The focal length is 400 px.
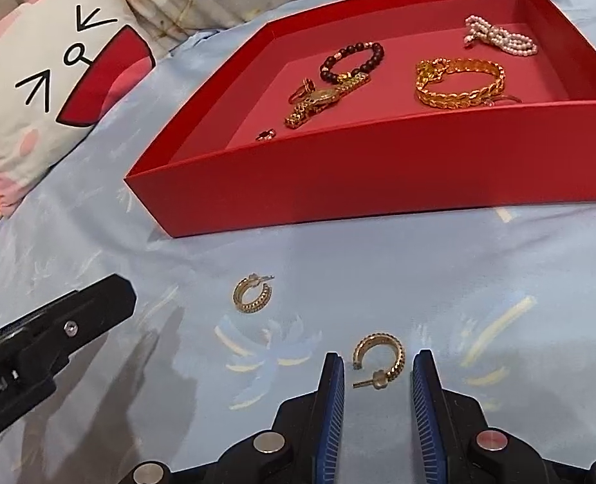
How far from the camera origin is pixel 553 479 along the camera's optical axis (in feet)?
0.19

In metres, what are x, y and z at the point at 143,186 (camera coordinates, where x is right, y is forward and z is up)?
(-0.086, 0.207, 0.030)

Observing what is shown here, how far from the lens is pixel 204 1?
57.1 cm

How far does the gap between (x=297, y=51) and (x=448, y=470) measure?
382mm

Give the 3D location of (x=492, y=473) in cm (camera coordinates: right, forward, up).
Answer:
(3.7, 6.2, -4.6)

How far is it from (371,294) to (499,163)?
7.2 centimetres

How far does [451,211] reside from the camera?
16.4 cm

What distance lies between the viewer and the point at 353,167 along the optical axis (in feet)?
0.53

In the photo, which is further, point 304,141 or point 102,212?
point 102,212

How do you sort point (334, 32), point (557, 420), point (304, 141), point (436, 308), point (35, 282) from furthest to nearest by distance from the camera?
point (334, 32)
point (35, 282)
point (304, 141)
point (436, 308)
point (557, 420)

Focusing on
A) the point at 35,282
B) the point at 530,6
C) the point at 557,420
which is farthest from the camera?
the point at 35,282

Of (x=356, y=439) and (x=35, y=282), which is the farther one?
(x=35, y=282)

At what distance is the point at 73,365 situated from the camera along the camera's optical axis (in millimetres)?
203

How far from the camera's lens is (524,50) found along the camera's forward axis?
23.5 cm

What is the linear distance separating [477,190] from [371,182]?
4.4 cm

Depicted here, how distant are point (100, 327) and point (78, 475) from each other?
0.09m

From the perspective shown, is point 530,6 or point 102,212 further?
point 102,212

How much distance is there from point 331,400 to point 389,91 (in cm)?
22.4

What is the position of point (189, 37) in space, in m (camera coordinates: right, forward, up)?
(-0.212, 0.641, 0.369)

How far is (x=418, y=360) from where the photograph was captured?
0.11 metres

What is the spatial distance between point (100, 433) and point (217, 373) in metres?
0.07

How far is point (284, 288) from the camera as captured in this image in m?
0.17

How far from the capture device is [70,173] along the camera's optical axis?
1.502 ft
